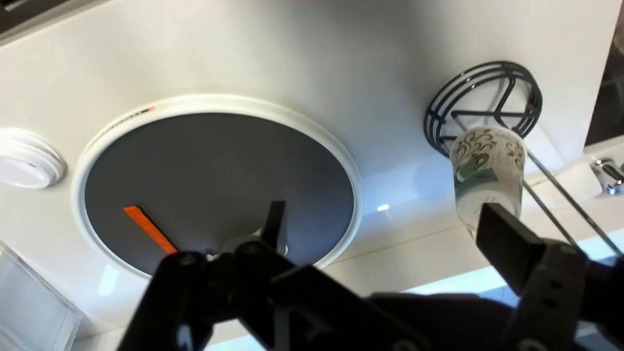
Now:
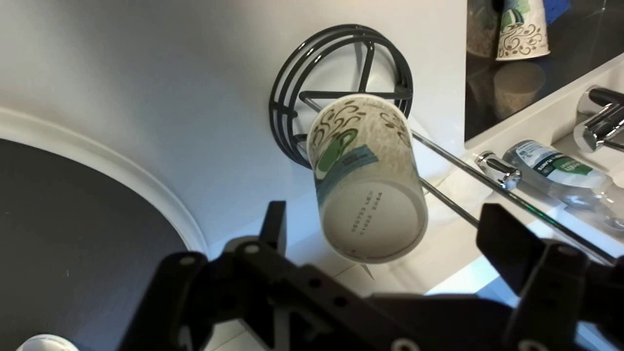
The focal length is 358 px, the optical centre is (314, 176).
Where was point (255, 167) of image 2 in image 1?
[407, 151]
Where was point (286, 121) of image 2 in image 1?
[436, 125]
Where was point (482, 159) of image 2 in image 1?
[600, 163]
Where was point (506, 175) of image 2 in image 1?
[617, 182]
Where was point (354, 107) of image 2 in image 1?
[489, 135]
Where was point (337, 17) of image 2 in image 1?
[491, 58]
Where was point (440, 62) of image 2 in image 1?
[574, 87]
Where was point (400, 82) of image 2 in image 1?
[532, 101]
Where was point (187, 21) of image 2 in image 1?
[390, 63]
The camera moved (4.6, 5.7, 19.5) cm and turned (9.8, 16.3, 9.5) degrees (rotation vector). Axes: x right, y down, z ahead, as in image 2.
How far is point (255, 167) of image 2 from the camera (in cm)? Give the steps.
Match in image 1: (407, 151)
Lens distortion: small
Without the rotation = (407, 151) rotated by (-9.8, -16.3, -9.5) degrees = (303, 206)
Shift in x = 303 - 255 = 48 px
Pixels from centre = 303 - 314 = -11 px
Depth = (focal length * move right - pixels from centre * move ahead) / shift = (358 * 4.6 - (-11) * 19.5) / 48 = (1646.8 - (-214.5)) / 48 = 1861.3 / 48 = 38.8 cm
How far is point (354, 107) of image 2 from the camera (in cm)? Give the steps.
Match in image 1: (489, 135)
Lens distortion: small
Without the rotation = (489, 135) rotated by (-9.8, -16.3, -9.5) degrees = (371, 180)
Shift in y = 180 - 107 = 73 px
Pixels from centre = 180 - 176 = 4 px
Depth = (focal length * move down - pixels from centre * move ahead) / shift = (358 * 5.7 - 4 * 19.5) / 73 = (2040.6 - 78) / 73 = 1962.6 / 73 = 26.9 cm
